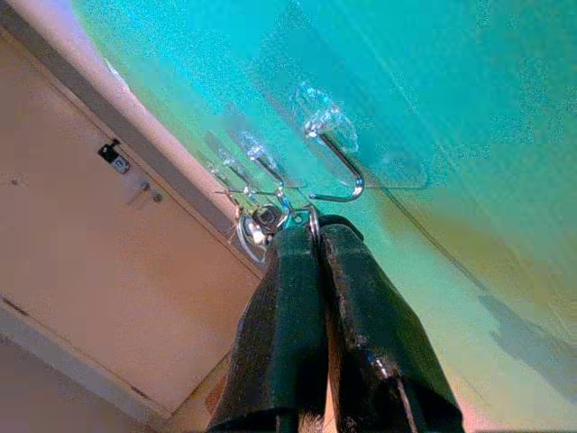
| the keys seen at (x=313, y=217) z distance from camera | 10.5 cm |
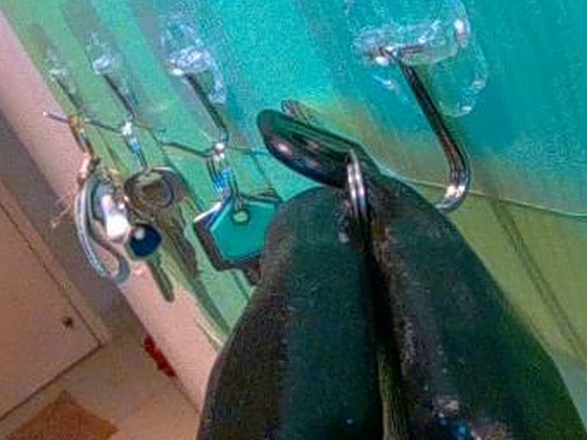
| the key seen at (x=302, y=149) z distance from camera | 10.8 cm |
